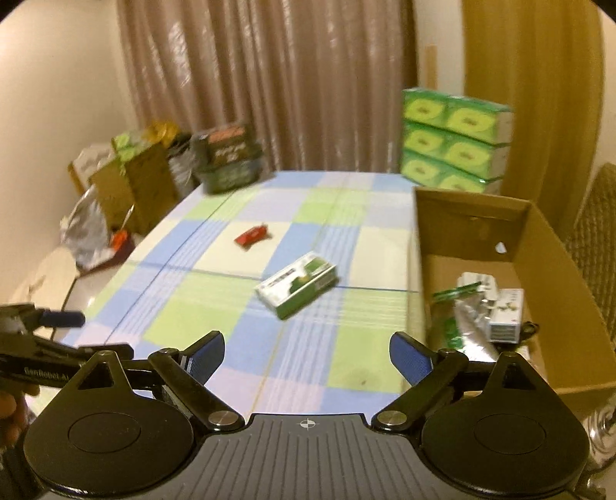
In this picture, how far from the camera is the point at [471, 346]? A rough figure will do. That's 25 cm.
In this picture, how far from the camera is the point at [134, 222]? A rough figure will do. That's 116 cm.
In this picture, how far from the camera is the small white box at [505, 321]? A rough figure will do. That's 27 cm.
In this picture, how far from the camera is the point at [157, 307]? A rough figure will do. That's 45 cm.
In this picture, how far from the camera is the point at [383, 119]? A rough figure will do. That's 135 cm.
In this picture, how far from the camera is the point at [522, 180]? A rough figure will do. That's 64 cm.
